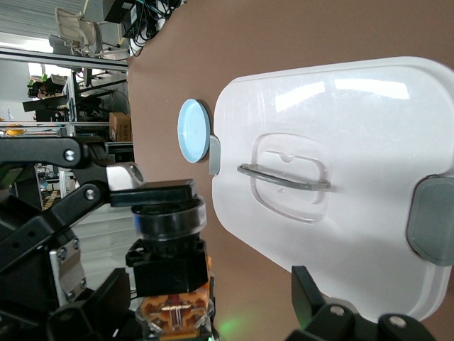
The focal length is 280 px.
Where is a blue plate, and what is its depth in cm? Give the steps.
Position in the image: (194, 129)
Endpoints: (194, 99), (194, 162)
Apparent span = 162 - 99 = 63 px
Physical span ~ 18.3 cm
Distance from the camera = focal length * physical span / apparent span = 280 * 18.3 / 63 = 81.3 cm
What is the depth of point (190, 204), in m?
0.11
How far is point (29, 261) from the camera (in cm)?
10.7
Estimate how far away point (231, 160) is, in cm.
41.2
